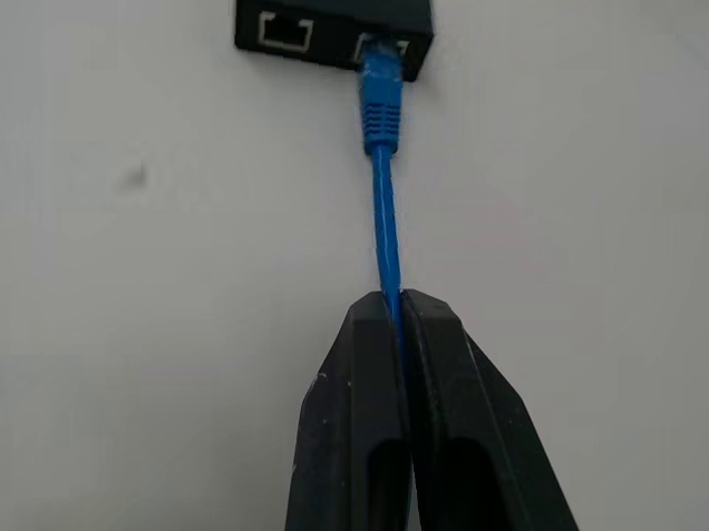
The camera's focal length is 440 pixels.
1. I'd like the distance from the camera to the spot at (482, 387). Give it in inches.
2.6 inches
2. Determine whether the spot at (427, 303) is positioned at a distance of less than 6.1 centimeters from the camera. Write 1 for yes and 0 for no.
0
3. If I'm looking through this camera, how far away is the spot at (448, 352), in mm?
70 millimeters
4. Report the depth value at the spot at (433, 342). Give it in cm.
7.2 centimeters
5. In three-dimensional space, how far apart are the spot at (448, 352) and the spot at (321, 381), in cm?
2.1 centimeters
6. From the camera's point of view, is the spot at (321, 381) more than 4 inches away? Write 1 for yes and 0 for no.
0
